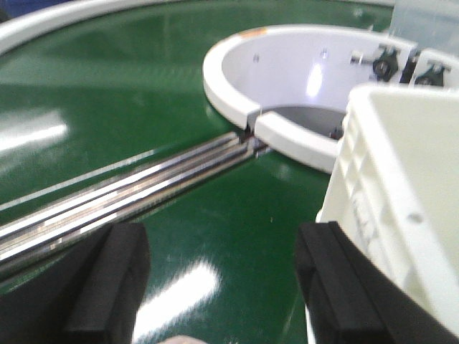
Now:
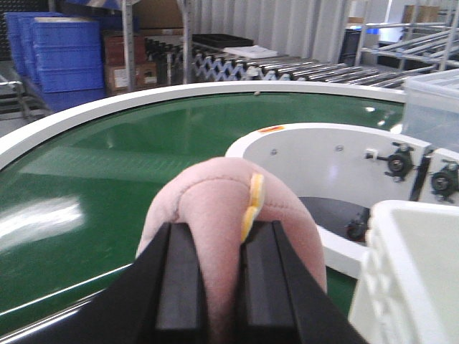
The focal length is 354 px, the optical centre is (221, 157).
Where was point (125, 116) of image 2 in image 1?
[97, 22]
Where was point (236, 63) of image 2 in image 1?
out of view
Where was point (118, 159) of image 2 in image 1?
[93, 68]
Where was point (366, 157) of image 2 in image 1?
[352, 61]
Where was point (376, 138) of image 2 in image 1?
[362, 40]
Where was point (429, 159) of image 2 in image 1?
[415, 61]
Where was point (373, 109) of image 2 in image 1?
[360, 13]
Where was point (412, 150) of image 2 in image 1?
[398, 52]
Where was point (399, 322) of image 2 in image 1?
[369, 194]
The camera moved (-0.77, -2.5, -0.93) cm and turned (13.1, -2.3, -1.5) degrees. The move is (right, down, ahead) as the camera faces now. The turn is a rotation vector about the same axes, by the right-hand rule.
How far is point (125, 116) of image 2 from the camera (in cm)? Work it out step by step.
Match in image 1: (97, 22)
Lens distortion: small
With the camera's turn undone = (97, 22) rotated by (-13.1, 2.3, 1.5) degrees = (122, 107)
Disparity in y = 107 - 116 = -9 px, too small to triangulate
Depth ~ 116.2 cm
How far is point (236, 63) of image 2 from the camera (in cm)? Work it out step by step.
Match in image 1: out of view, so can't triangulate
Depth ~ 236.3 cm
